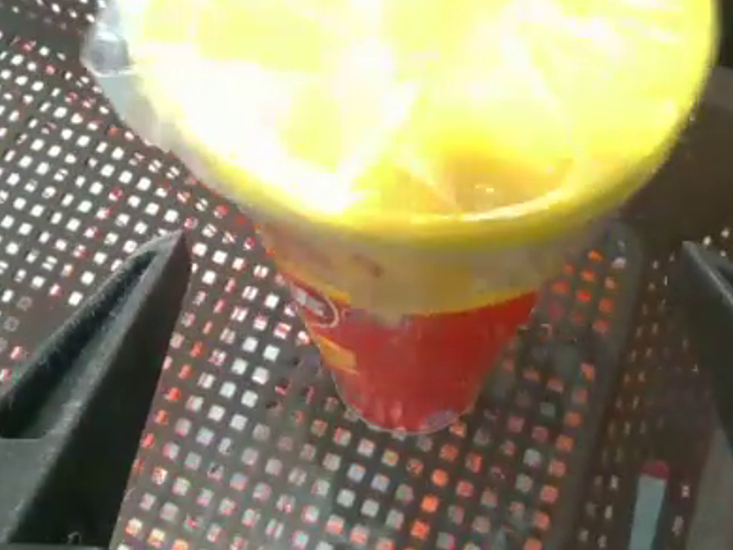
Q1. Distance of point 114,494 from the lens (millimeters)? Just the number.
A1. 93

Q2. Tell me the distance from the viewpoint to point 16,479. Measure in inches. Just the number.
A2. 2.9

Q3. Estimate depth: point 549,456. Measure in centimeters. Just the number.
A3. 25.1

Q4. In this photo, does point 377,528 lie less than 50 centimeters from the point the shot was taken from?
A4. yes

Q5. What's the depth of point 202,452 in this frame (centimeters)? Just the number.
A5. 26.3

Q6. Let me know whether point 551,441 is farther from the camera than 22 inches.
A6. no

